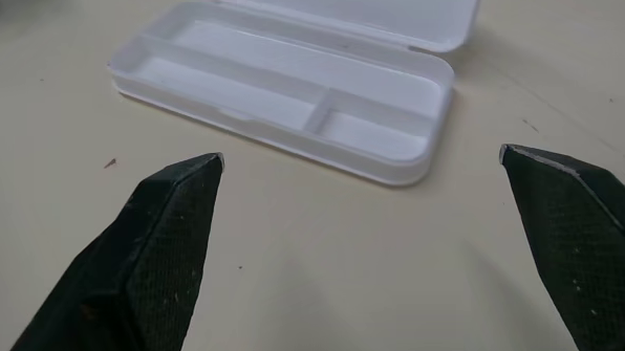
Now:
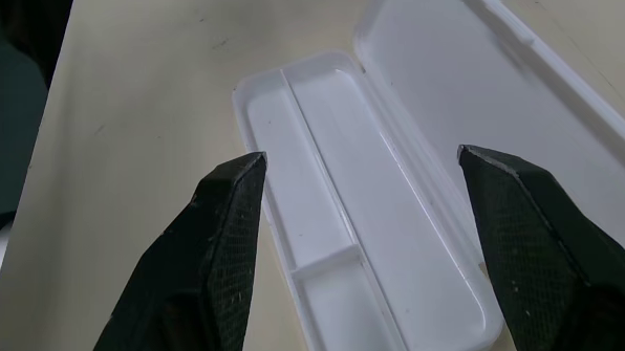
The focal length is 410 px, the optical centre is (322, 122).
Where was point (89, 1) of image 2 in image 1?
out of view
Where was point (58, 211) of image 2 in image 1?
out of view
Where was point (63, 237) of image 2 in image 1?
out of view
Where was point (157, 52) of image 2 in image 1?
out of view
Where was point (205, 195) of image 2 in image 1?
on the gripper
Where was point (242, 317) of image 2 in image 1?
on the gripper
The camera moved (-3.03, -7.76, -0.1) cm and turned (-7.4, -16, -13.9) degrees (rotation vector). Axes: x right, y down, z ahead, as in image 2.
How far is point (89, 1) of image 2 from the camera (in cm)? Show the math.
Match in image 1: out of view, so can't triangulate
Depth by eye ≈ 37.0 cm
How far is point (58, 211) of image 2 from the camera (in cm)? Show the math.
Match in image 1: out of view, so can't triangulate
Depth by eye ≈ 24.5 cm
